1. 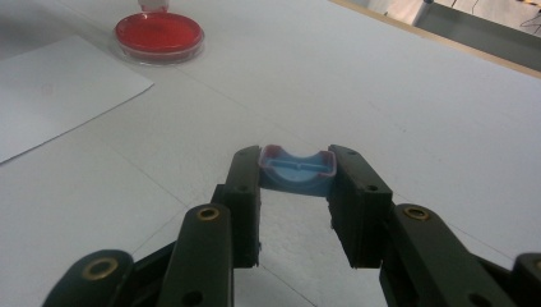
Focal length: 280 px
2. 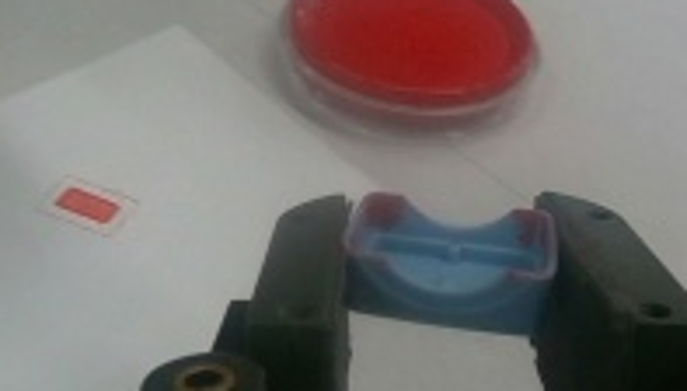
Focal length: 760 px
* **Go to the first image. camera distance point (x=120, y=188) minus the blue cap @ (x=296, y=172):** 8cm
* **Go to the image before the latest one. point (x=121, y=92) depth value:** 21cm
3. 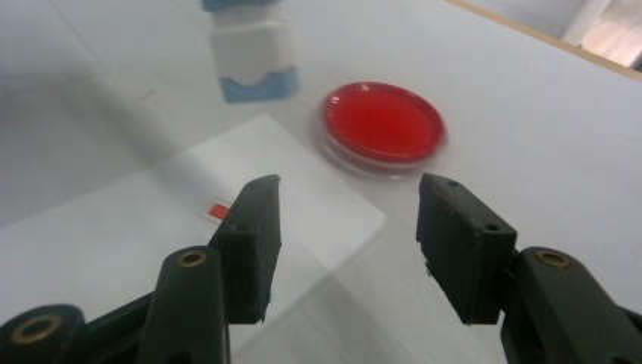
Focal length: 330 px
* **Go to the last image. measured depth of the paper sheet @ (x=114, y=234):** 14cm
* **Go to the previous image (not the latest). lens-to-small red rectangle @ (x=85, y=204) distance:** 19cm
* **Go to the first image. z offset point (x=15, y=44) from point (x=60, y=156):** 7cm
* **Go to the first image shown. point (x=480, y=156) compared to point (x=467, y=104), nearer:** point (x=480, y=156)
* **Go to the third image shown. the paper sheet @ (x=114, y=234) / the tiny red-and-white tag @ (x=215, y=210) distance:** 4cm
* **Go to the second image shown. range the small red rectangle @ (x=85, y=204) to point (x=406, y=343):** 9cm
